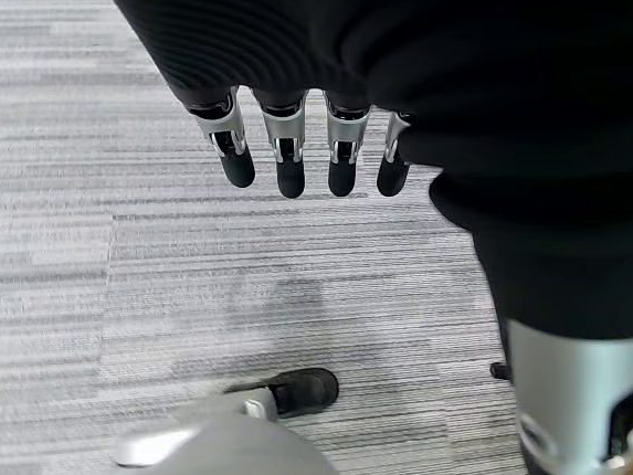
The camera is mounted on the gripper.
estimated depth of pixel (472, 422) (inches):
21.1
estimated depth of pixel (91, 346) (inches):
20.3
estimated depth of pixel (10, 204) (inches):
22.3
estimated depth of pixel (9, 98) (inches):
24.5
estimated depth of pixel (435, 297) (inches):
23.3
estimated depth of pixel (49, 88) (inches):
25.1
